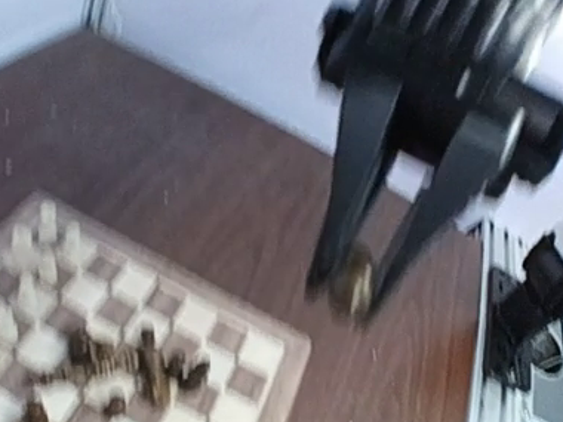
Given the point at [551, 276] and the point at [415, 209], the farther one from the lens is the point at [551, 276].
The point at [520, 409] appears at a camera distance of 49 cm.
Judging by eye, the point at [18, 245] is 38 cm from the camera.
